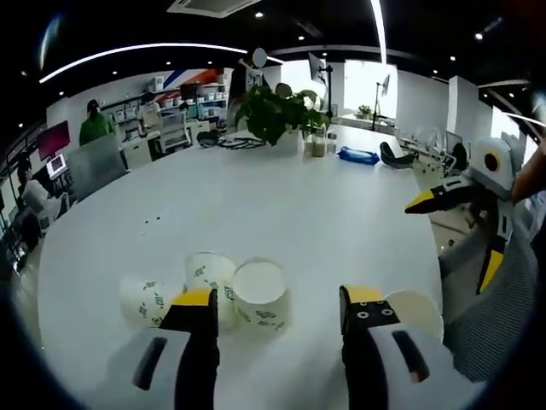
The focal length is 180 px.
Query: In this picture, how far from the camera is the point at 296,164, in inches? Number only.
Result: 25
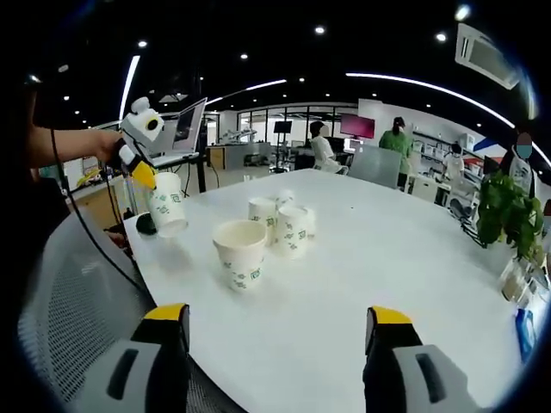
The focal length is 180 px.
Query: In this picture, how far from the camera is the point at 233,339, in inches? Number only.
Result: 7
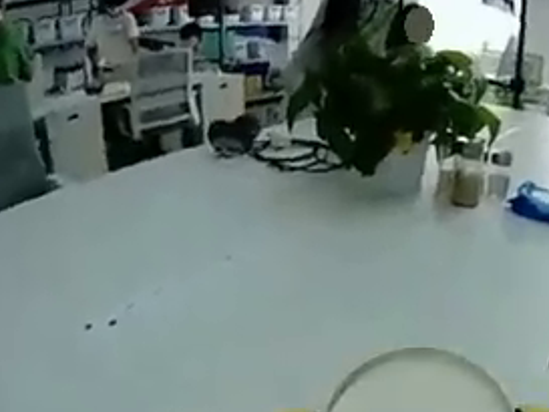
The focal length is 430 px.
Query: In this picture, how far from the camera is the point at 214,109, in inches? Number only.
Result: 125
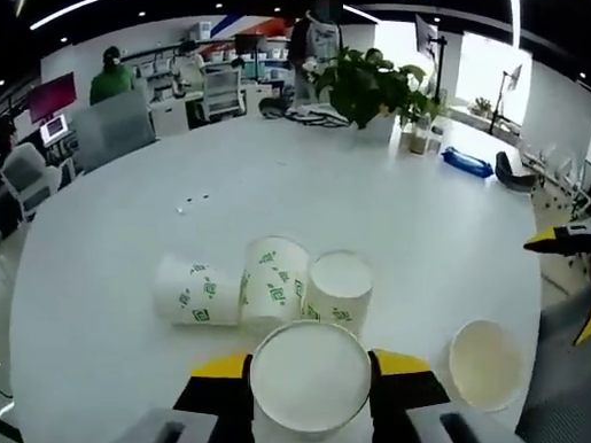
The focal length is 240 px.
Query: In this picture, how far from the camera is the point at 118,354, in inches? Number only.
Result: 8
